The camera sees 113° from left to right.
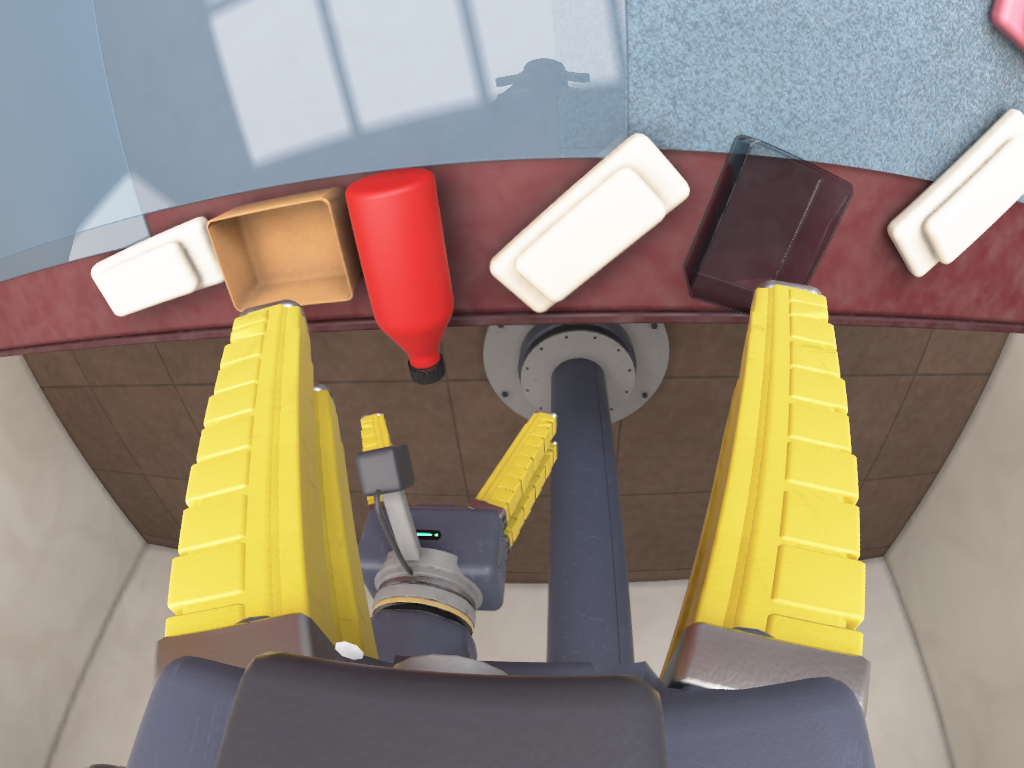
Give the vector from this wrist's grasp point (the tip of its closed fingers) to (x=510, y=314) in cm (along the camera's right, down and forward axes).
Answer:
(-0.6, -7.3, 46.7)

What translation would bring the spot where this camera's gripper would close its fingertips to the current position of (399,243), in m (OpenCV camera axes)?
(-0.110, -0.123, 0.325)

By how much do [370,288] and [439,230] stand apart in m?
0.092

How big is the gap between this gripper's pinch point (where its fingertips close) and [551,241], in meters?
0.371

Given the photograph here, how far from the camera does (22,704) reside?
4.363ft

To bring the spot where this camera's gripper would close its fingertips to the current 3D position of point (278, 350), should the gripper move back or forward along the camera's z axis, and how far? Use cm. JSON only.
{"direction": "back", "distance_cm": 3.0}

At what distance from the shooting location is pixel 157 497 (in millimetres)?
2198

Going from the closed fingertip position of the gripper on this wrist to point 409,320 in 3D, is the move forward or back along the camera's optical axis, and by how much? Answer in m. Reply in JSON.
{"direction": "forward", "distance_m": 0.375}

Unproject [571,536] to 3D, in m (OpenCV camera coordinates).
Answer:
(0.110, 0.281, 0.929)

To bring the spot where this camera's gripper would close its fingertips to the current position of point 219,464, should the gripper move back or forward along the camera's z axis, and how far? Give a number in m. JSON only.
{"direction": "back", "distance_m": 0.062}

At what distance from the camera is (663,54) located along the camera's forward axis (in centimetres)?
41.5

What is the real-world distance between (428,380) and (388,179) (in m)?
0.234

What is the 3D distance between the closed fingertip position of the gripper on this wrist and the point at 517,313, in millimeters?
473

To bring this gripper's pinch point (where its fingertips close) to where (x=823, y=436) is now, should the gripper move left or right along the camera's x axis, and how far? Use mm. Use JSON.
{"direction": "right", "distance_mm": 49}

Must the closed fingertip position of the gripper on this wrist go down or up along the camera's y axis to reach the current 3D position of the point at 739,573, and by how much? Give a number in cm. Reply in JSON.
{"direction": "down", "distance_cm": 3.5}

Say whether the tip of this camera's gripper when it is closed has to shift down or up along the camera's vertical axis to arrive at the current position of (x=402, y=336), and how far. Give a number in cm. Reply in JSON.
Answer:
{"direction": "up", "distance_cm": 4.0}

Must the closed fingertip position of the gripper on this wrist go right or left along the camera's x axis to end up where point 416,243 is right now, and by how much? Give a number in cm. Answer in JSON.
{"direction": "left", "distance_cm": 9.5}

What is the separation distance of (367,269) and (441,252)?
7.6 centimetres

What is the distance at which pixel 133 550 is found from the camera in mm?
2397

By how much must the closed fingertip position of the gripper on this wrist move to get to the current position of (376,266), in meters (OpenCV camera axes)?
(-0.136, -0.105, 0.341)
